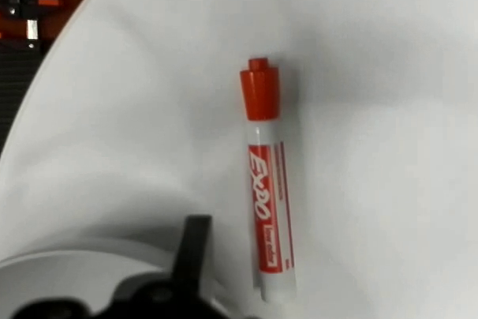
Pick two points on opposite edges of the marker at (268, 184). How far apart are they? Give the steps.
Actual size ≈ 12.3 cm
Edges: (258, 58), (278, 301)
Size in pixels = √((278 - 258)² + (301 - 58)²) = 244 px
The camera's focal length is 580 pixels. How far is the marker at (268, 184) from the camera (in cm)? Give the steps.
Depth = focal length × actual size / size in pixels = 580 × 12.3 / 244 = 29.2 cm
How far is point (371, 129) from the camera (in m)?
0.28
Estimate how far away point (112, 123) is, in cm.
27.8
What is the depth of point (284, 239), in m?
0.29
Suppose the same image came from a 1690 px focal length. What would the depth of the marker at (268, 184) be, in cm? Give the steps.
Depth = focal length × actual size / size in pixels = 1690 × 12.3 / 244 = 85.2 cm
